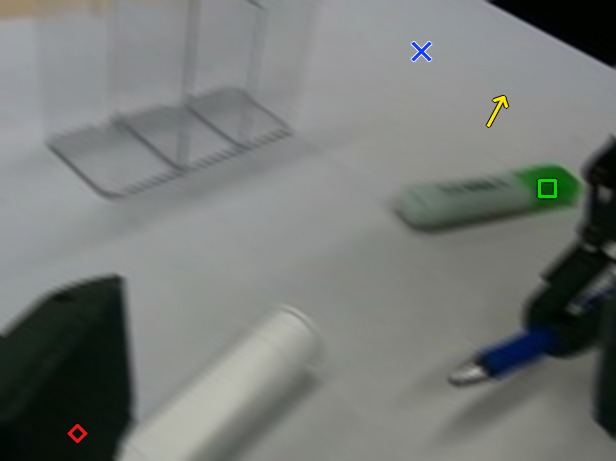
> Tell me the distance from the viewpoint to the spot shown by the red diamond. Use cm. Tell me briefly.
About 7.7cm.
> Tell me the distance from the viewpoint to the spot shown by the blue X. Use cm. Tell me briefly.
Estimated at 51.4cm.
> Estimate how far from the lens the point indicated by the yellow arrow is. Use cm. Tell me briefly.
Looks like 47.4cm.
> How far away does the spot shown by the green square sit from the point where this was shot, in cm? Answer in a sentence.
It's roughly 36.1cm from the lens.
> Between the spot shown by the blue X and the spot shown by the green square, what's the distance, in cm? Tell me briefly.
roughly 19.9cm
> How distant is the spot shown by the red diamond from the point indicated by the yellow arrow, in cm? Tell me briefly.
Just about 45.0cm.
